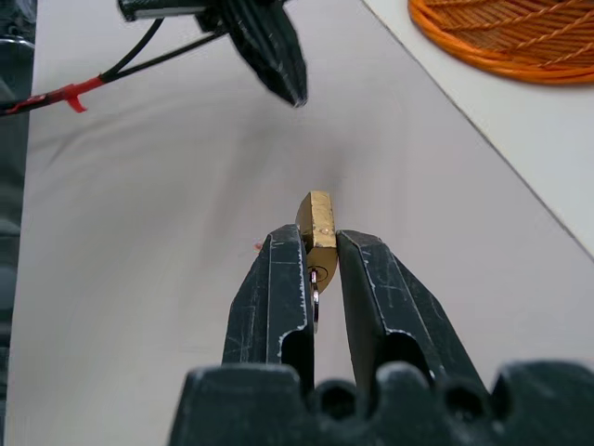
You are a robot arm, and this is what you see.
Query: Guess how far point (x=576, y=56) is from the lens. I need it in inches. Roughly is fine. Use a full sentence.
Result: Point (x=576, y=56) appears at a camera distance of 13 inches.
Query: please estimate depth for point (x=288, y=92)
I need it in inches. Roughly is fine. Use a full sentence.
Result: In camera coordinates, point (x=288, y=92) has a depth of 8 inches.
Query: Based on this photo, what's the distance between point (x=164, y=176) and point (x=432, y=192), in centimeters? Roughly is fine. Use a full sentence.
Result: Going straight from point (x=164, y=176) to point (x=432, y=192) covers 21 centimeters.
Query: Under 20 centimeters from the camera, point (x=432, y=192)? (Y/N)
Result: N
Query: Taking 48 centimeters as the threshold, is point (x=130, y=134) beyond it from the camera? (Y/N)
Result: N
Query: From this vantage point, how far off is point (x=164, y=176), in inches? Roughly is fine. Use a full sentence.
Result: Measured from the camera, point (x=164, y=176) is 11 inches away.
